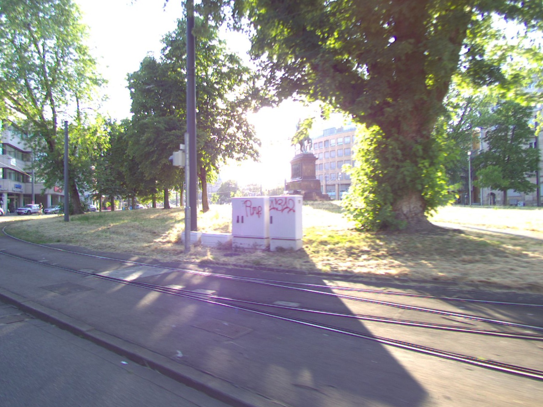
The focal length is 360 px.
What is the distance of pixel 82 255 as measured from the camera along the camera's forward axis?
10.2 meters

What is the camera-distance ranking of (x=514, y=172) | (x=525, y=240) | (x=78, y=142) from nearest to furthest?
(x=525, y=240), (x=78, y=142), (x=514, y=172)

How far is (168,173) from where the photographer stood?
25.4 meters

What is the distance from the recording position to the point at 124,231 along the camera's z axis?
14.5 metres

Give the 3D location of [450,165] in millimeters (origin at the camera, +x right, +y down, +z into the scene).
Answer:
(4722, -998, 10075)

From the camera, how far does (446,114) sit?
9.08 metres

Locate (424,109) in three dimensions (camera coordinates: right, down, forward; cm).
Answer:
(406, -245, 1004)

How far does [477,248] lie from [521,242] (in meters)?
1.75

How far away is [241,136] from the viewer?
96.9 ft

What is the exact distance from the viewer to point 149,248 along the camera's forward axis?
1081cm

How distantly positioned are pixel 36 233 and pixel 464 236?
58.8 ft

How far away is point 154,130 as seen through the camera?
73.2ft

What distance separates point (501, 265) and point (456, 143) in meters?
4.60

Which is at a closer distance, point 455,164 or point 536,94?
point 536,94

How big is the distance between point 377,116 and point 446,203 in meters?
3.02

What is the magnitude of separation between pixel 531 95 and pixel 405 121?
271 centimetres

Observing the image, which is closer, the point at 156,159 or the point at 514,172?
the point at 156,159

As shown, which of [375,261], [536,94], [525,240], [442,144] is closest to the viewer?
[375,261]

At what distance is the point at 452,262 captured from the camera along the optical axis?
7.25 metres

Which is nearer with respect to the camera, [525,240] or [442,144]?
[525,240]

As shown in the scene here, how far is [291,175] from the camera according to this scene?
1874 inches

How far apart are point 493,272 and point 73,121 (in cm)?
3216

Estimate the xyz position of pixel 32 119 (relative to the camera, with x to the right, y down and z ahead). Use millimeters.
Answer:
(-19730, -6733, 28299)
